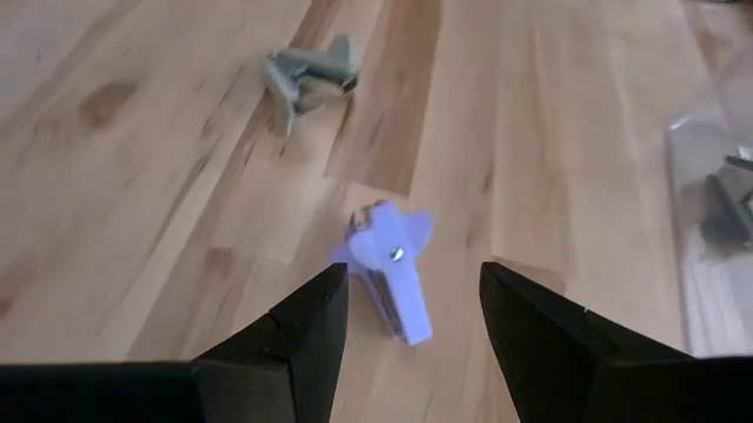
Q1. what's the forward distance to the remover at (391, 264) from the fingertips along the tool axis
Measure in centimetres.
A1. about 2 cm

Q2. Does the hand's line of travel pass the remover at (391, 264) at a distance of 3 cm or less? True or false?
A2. true

